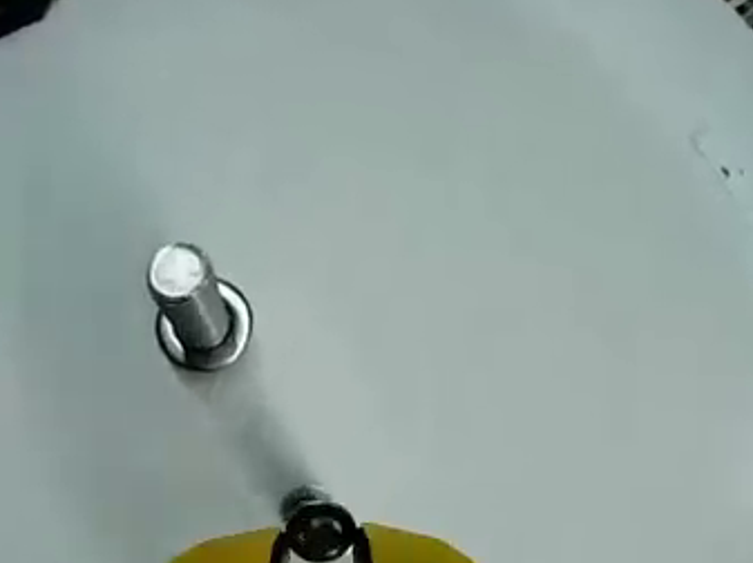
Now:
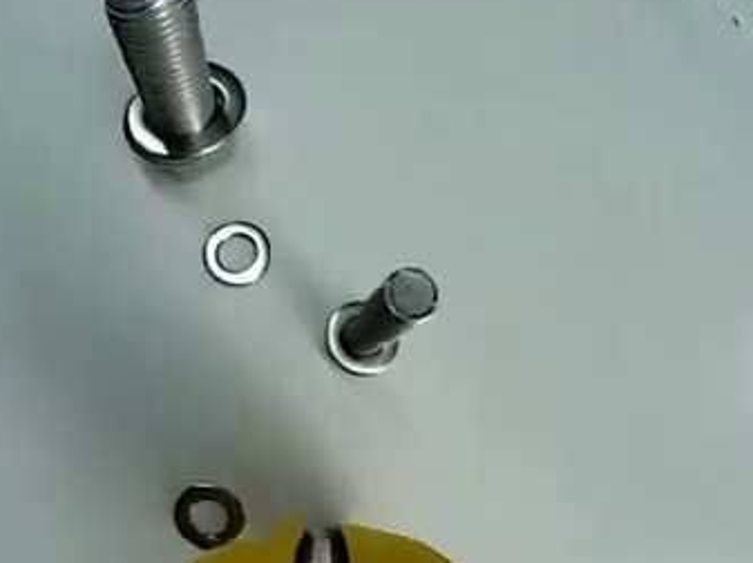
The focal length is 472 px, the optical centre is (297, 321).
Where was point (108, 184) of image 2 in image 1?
[115, 351]
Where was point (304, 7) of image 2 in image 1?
[296, 192]
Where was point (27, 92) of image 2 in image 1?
[51, 244]
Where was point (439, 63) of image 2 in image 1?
[409, 257]
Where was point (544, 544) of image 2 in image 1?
out of view
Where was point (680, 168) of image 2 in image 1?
[635, 345]
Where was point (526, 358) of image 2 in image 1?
[439, 529]
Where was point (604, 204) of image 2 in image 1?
[542, 393]
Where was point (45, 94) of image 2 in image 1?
[66, 251]
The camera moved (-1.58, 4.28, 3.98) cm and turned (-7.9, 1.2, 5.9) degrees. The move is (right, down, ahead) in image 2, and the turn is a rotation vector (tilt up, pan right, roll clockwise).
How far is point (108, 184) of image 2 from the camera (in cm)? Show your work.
Same point in image 1: (115, 351)
Lens distortion: too large to triangulate
Depth ≈ 15.1 cm
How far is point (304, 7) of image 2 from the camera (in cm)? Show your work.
Same point in image 1: (296, 192)
Lens distortion: too large to triangulate
Depth ≈ 16.7 cm
